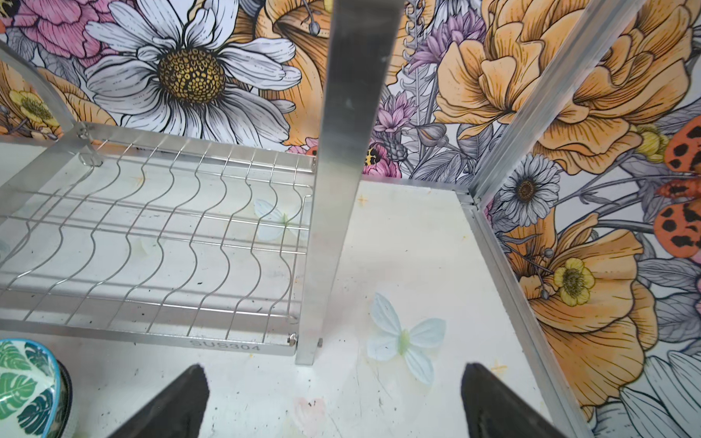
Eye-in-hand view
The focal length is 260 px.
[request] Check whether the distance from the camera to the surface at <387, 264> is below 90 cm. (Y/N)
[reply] Y
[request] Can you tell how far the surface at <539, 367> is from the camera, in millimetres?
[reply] Somewhere near 360 mm.
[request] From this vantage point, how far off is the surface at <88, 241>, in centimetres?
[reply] The surface at <88, 241> sits about 33.0 cm away.
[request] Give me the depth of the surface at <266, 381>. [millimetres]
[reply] Somewhere near 273 mm.
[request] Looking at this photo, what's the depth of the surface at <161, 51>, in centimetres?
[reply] Maybe 37.9 cm.
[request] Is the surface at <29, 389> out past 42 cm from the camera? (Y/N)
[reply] N
